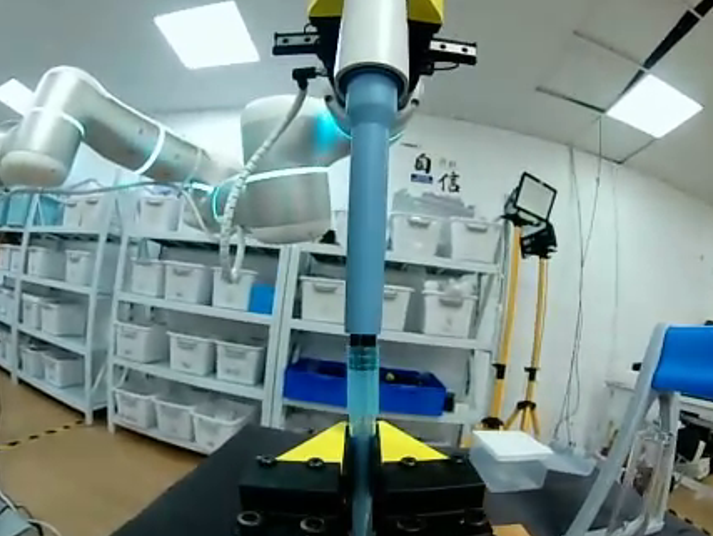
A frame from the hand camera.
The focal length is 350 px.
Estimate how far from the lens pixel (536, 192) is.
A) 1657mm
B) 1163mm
A
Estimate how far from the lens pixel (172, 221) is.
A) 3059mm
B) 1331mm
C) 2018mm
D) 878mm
C
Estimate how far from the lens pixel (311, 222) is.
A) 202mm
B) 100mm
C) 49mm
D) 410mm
D
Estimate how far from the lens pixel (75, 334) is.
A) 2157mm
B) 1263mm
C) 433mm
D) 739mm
A
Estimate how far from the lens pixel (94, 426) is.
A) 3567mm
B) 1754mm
B
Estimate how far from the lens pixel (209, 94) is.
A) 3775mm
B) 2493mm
B
